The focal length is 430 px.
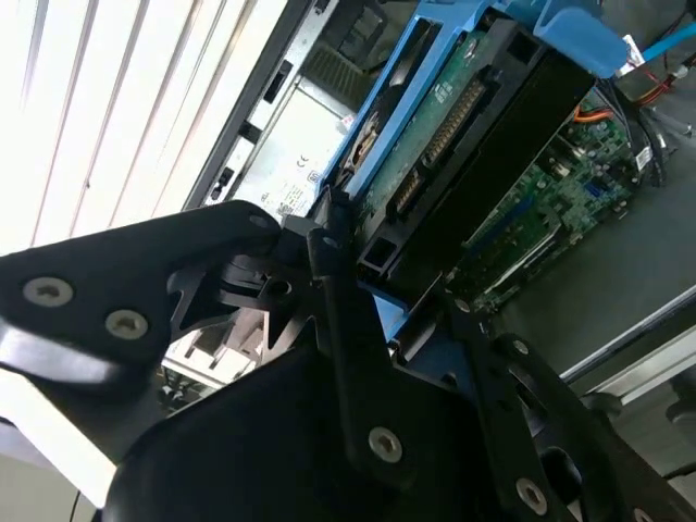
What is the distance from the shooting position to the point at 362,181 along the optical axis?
146 millimetres

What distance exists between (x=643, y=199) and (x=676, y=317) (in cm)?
14.5

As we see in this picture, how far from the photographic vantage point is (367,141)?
0.548 feet

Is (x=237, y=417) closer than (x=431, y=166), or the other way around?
(x=237, y=417)

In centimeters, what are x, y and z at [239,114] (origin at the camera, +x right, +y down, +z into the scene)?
(-6.3, -8.6, 25.7)

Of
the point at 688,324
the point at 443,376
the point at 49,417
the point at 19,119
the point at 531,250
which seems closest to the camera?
the point at 49,417

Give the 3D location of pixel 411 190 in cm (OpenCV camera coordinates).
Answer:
(1.7, -1.8, 11.4)

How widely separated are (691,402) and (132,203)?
0.891m

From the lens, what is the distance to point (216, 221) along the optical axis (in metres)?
0.101

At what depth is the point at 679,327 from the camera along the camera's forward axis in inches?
12.68

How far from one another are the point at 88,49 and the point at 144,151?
0.342 ft

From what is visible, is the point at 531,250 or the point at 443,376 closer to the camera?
the point at 443,376

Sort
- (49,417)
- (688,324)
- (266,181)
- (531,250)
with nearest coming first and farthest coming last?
(49,417) → (266,181) → (688,324) → (531,250)

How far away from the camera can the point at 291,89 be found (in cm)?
26.0

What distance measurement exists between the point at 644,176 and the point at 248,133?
0.325 m

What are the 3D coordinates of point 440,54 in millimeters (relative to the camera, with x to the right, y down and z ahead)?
(27, -58, 121)

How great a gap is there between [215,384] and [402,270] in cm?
61.9

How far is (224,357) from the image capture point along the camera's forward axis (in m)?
0.635

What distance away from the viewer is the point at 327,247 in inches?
4.41

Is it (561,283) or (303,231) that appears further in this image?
(561,283)

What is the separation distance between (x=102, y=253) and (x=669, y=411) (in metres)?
0.910

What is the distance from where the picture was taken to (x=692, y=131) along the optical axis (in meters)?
0.289

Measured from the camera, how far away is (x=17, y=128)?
455 millimetres
